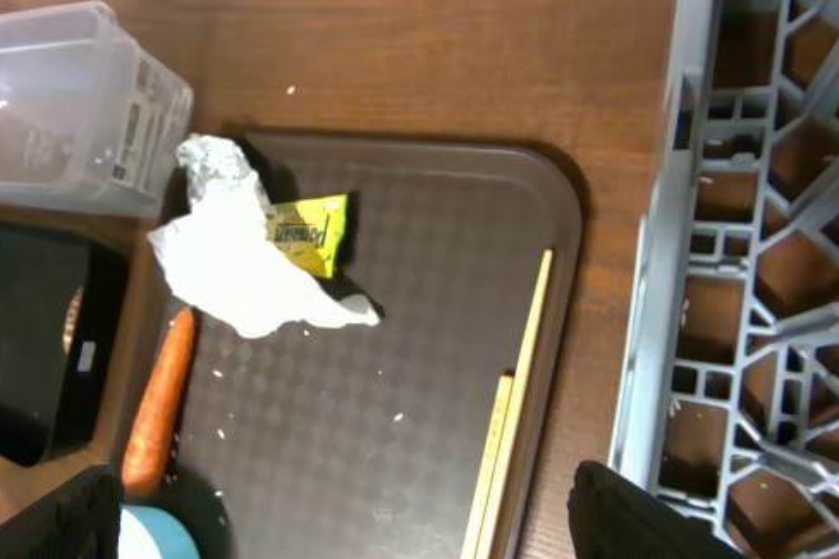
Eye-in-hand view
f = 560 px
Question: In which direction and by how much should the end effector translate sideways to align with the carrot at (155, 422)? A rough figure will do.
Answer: left: 14 centimeters

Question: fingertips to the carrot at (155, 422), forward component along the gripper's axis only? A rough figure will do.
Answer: 25 centimeters

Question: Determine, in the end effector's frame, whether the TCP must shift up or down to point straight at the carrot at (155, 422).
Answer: down

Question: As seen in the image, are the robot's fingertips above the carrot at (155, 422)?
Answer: no

